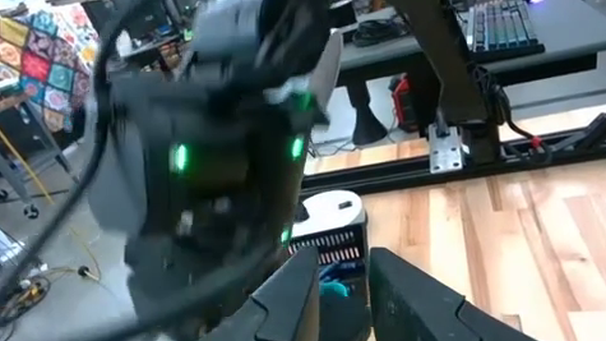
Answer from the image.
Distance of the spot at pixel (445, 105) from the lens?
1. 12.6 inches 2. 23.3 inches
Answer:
2
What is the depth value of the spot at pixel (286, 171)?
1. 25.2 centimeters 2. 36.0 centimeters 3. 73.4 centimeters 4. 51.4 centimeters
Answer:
1
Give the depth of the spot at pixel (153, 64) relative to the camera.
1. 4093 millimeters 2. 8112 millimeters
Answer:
1
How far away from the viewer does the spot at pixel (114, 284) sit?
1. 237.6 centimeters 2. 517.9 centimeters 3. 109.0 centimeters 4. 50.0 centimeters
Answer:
1
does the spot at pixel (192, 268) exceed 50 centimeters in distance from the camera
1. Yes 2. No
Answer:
2
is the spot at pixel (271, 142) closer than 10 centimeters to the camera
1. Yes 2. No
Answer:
2
